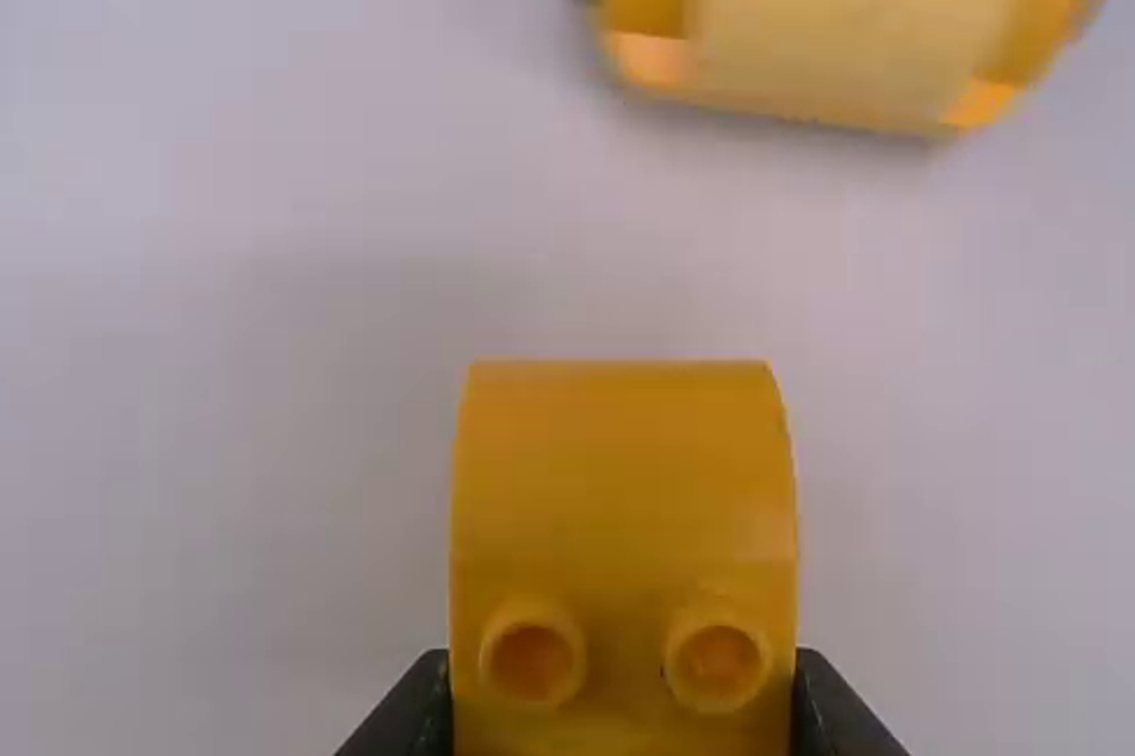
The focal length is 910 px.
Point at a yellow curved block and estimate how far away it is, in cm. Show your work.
Position in the image: (624, 526)
Edges: (452, 643), (794, 643)
Apparent size = 794 − 452 = 342 px
Physical size ≈ 3.2 cm
Distance from the camera = focal length × physical size ÷ apparent size = 910 × 3.2 ÷ 342 = 8.5 cm
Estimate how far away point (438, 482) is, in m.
0.135
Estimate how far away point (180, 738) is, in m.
0.140
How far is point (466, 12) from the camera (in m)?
0.128
